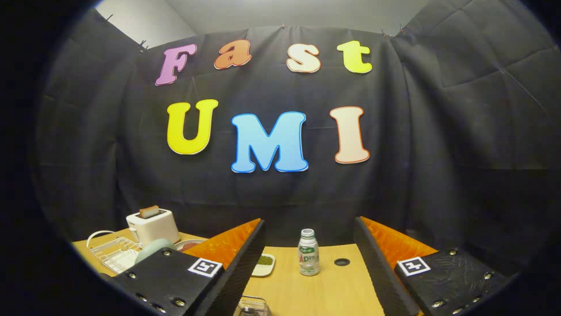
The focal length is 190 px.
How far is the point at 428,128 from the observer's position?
0.635m

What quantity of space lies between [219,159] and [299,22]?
2011 mm

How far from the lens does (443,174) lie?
54.8 cm

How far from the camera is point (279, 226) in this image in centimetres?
81.3

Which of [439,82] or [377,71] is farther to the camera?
[377,71]

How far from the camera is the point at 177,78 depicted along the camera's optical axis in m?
0.865

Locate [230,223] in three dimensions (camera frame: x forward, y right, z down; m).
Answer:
(0.824, -0.250, 0.356)

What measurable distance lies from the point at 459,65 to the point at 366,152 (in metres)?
0.646

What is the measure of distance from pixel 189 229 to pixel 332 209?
0.725m

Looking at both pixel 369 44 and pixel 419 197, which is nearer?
pixel 419 197

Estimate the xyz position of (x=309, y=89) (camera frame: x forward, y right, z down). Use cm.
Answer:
(83.2, 12.7, -37.5)

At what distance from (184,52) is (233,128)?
2.297 feet

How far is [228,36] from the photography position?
875mm

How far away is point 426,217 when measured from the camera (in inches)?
23.56

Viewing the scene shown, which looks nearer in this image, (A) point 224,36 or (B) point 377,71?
(B) point 377,71

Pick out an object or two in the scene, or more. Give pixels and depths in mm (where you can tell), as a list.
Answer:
- pale green plate (152,250)
- wooden table (314,300)
- white wire dish rack (112,256)
- white toaster (153,224)
- small clear basket (252,315)
- small bottle (308,253): 458 mm

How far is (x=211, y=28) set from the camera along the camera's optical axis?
5.930ft

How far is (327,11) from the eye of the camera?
1.368 meters
